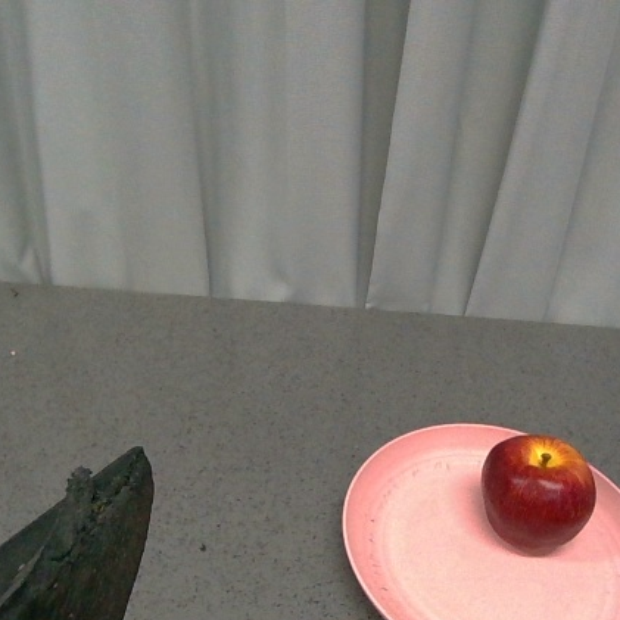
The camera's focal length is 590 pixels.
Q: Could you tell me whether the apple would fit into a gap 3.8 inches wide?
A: Yep
